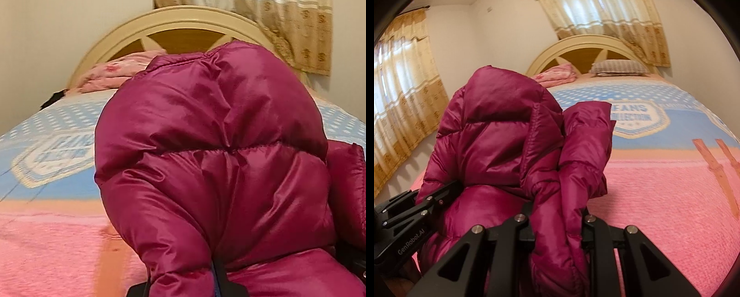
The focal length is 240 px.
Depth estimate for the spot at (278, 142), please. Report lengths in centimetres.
Looks like 14.7 cm.
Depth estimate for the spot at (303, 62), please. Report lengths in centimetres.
Looks like 161.4 cm.
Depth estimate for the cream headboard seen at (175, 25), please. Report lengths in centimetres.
Looks like 161.8 cm.
